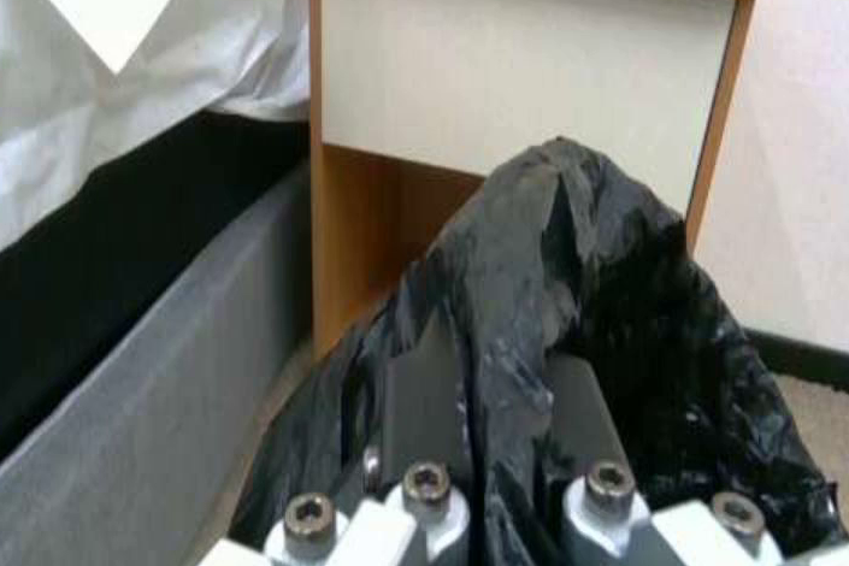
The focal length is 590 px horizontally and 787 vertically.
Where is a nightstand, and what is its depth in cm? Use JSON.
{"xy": [469, 45], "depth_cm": 54.6}
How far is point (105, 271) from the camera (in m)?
0.466
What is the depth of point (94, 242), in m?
0.449
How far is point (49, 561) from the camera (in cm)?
40.8
